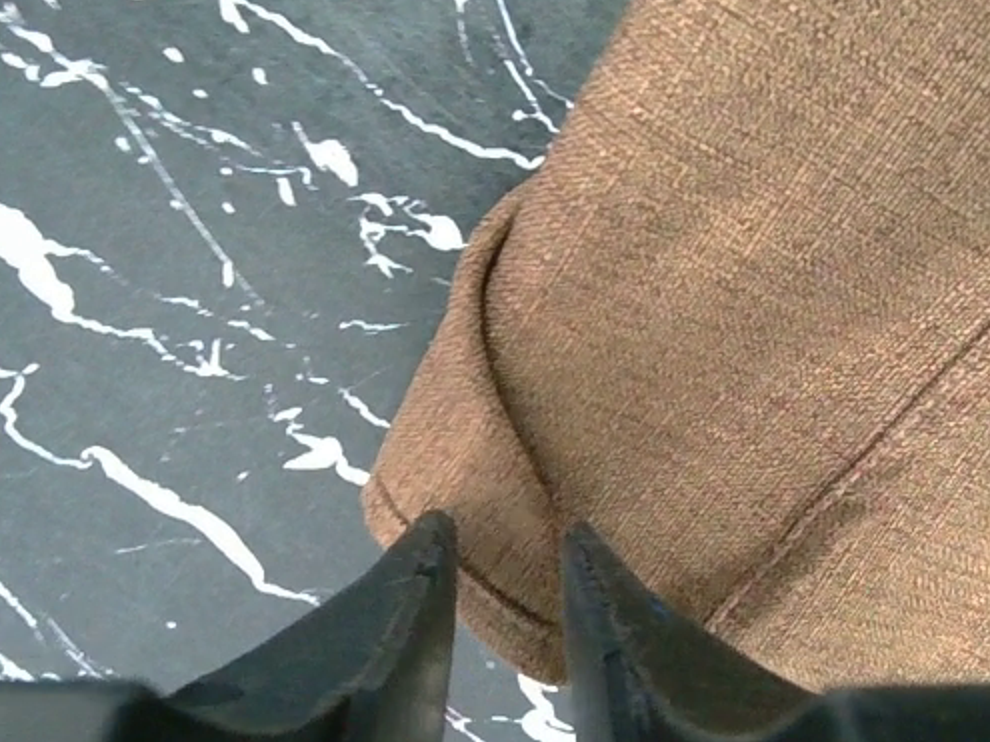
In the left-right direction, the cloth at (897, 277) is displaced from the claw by 0.061 meters right.
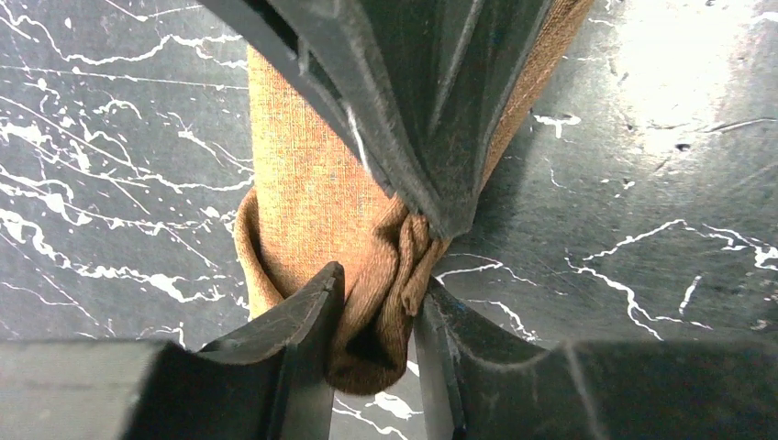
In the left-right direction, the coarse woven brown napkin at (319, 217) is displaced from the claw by 0.026 meters left.
